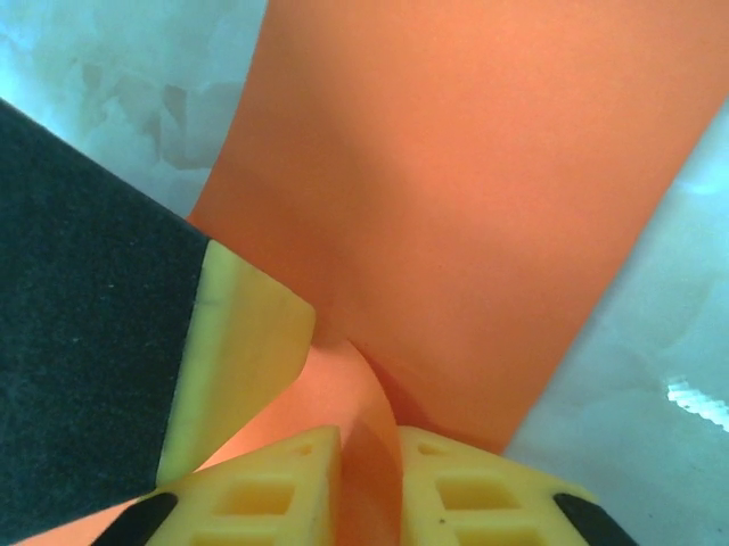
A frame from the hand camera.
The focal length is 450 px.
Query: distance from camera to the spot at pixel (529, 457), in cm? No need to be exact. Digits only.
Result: 9
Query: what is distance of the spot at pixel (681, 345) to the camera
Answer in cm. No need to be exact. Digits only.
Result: 8
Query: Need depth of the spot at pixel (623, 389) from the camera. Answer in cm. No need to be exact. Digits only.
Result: 8
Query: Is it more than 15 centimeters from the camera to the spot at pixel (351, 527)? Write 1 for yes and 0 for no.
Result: 0
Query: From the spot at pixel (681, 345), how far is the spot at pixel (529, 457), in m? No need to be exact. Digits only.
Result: 0.03
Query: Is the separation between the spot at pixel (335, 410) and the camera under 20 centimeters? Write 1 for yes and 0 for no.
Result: 1
